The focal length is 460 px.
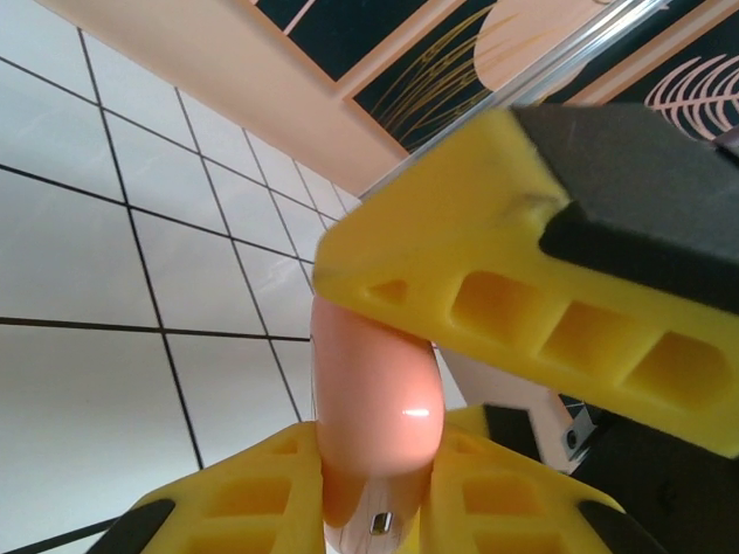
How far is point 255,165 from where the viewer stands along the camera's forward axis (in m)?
0.539

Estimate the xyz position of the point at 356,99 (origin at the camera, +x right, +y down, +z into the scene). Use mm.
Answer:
(-19, -253, 661)

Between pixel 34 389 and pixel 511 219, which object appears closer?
pixel 511 219

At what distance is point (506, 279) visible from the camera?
0.214 feet

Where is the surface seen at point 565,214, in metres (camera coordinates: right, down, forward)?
(0.022, -0.007, 0.051)

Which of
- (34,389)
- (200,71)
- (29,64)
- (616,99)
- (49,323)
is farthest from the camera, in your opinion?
(616,99)

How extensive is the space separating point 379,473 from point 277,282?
0.376m

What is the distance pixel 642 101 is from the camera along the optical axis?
0.702m

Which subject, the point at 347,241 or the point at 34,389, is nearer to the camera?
the point at 347,241

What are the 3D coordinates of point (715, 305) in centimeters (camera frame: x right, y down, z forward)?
(3.8, 0.3, 5.0)

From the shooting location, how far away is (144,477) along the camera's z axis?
22.4 cm

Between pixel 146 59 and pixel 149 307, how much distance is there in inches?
12.44

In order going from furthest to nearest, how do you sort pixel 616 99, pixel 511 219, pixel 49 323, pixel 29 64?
1. pixel 616 99
2. pixel 29 64
3. pixel 49 323
4. pixel 511 219

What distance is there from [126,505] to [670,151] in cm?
24.5

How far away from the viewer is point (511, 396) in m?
0.720

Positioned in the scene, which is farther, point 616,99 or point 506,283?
point 616,99

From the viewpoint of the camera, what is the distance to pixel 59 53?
0.355 meters

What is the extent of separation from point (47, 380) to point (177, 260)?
0.449 feet

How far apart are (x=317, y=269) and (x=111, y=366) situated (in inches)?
8.61

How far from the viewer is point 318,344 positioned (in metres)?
0.077

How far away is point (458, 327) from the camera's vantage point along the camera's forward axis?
0.066 m

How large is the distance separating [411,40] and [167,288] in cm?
48.0

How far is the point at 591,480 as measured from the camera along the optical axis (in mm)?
123
